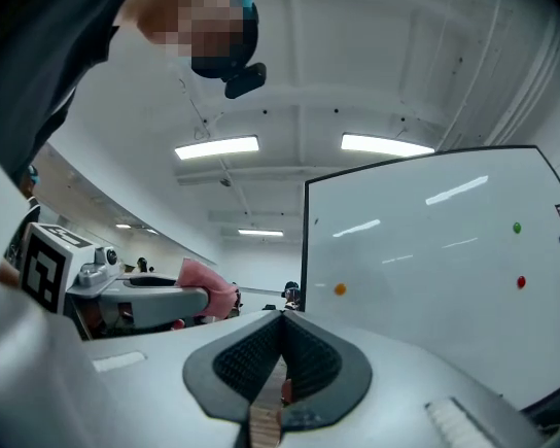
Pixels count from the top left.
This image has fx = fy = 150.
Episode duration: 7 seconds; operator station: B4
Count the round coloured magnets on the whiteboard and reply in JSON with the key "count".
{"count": 3}
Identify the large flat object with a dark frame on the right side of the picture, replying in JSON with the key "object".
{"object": "whiteboard"}
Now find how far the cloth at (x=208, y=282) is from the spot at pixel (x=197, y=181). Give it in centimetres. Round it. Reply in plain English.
Measured point to point, the spot at pixel (x=197, y=181) and the cloth at (x=208, y=282) are 362 cm apart.
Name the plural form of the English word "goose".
Geese
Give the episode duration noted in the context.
7 seconds
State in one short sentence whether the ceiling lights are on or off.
The ceiling lights are on.
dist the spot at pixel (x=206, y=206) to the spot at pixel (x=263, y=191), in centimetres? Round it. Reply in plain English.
The segment joining the spot at pixel (x=206, y=206) and the spot at pixel (x=263, y=191) has a length of 186 cm.
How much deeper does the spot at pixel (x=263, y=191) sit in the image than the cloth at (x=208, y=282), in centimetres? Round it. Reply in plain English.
The depth gap between the cloth at (x=208, y=282) and the farther spot at pixel (x=263, y=191) is 333 cm.
